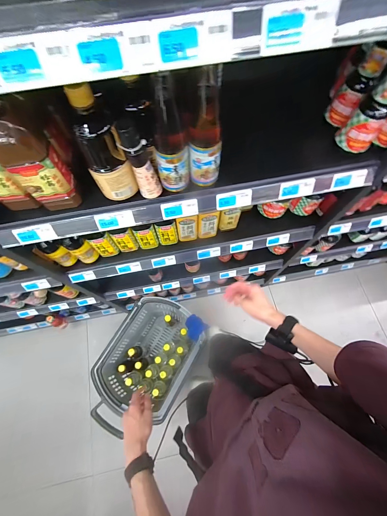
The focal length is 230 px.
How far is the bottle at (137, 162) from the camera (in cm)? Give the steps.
Endpoints: (123, 118), (156, 198)
Actual size: about 15.8 cm
Apparent size = sqrt((156 - 123)^2 + (198 - 118)^2) = 87 px
Distance from the camera = focal length * actual size / apparent size = 230 * 15.8 / 87 = 41.8 cm
